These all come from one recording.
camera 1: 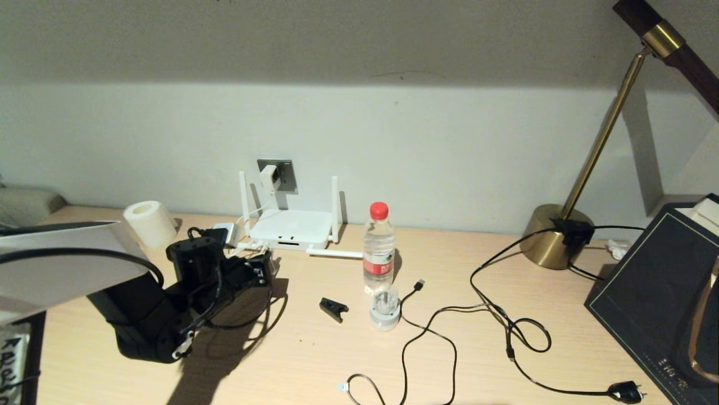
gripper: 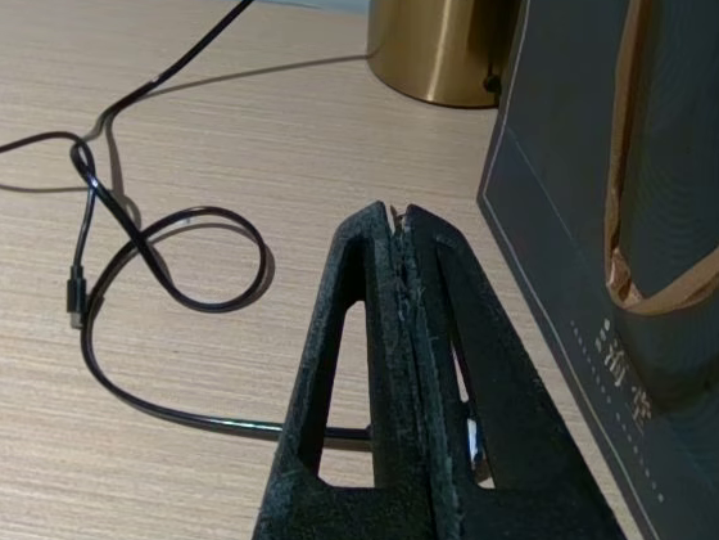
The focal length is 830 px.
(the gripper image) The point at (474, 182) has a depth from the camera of 456 millimeters.
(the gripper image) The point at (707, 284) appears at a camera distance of 215 millimeters.
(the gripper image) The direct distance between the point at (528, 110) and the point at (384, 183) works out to 101 millimeters.
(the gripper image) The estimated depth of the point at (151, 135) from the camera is 466 millimeters.
